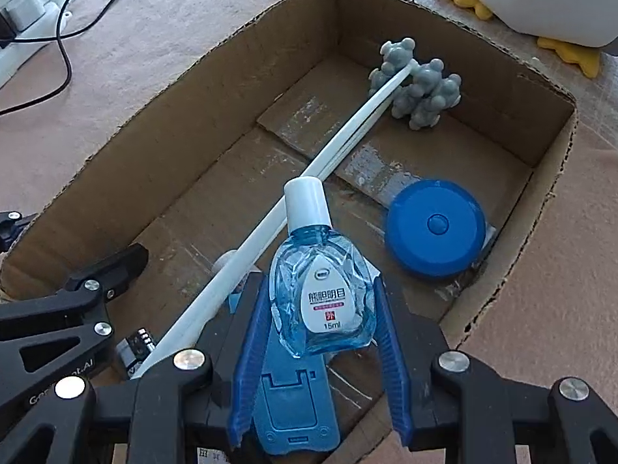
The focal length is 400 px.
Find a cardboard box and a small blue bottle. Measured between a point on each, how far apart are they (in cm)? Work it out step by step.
Cardboard box: at (186, 179), depth: about 22.6 cm
Small blue bottle: at (320, 282), depth: about 11.4 cm
Offset across the image: about 8.4 cm
Depth offset = 22.6 - 11.4 = 11.2 cm
Straight-line distance = sqrt(offset across the image^2 + depth offset^2) = sqrt(8.4^2 + 11.2^2) = 14.0 cm
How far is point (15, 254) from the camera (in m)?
0.15
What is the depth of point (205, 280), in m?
0.20
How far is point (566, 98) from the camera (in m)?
0.17
